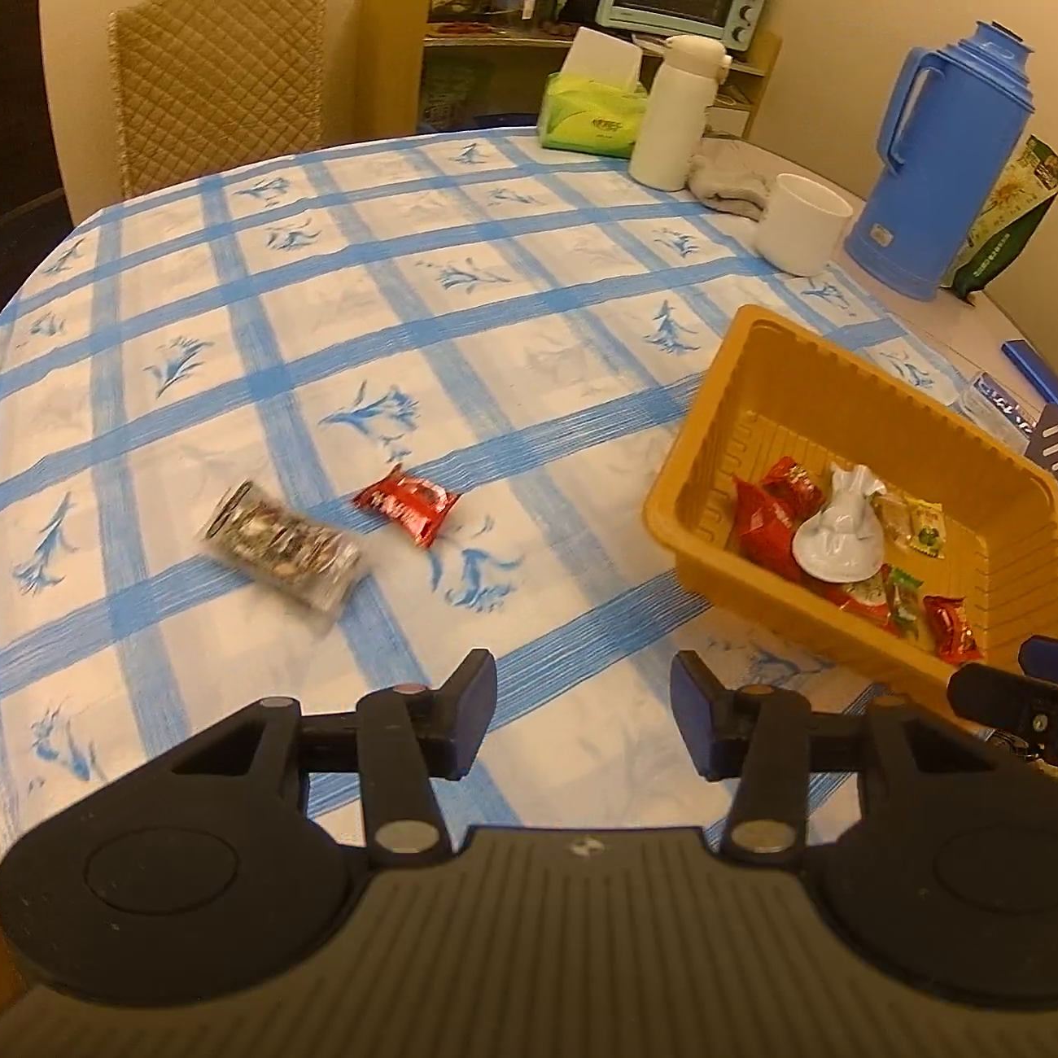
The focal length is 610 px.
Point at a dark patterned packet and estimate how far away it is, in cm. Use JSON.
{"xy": [279, 544], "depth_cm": 25.6}
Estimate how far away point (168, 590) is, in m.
0.249
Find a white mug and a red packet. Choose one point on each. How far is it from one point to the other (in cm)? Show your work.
White mug: at (801, 223), depth ≈ 50.1 cm
Red packet: at (405, 504), depth ≈ 29.4 cm
Gap in the image plane ≈ 39.9 cm
Depth gap = 50.1 - 29.4 = 20.7 cm
Straight-line distance = √(gap in the image plane² + depth gap²) = √(39.9² + 20.7²) = 44.9 cm
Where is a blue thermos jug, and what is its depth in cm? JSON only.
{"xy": [947, 155], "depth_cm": 47.7}
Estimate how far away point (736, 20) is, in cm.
107.9
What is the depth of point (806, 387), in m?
0.381
